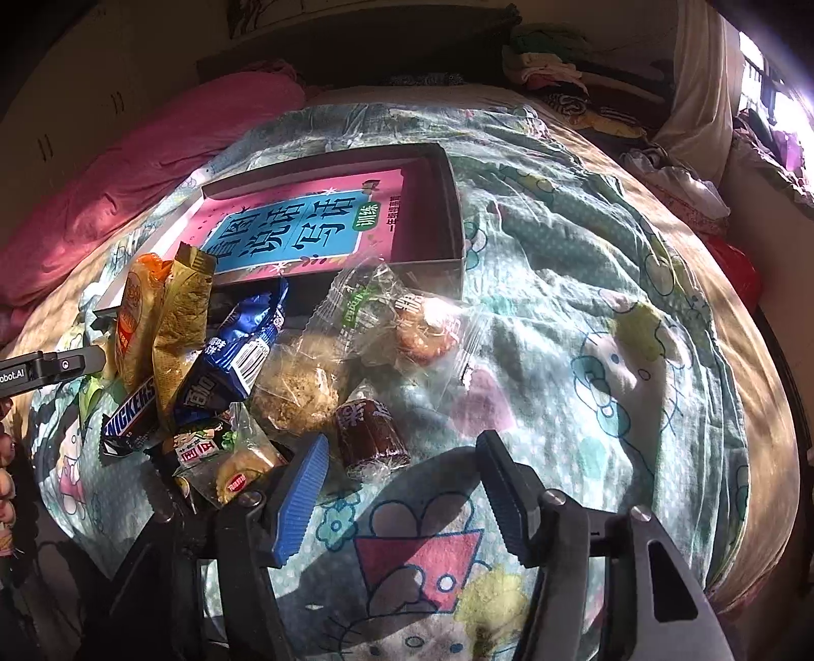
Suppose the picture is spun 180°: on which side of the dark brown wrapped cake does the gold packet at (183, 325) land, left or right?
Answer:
right
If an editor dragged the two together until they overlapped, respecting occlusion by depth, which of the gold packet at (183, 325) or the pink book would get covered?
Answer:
the pink book
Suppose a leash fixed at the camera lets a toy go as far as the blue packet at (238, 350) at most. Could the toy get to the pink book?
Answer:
no
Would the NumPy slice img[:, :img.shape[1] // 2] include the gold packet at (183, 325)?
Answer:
yes
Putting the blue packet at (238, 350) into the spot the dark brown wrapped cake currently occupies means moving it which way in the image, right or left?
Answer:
right
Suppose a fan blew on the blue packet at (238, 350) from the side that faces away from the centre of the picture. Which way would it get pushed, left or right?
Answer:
right
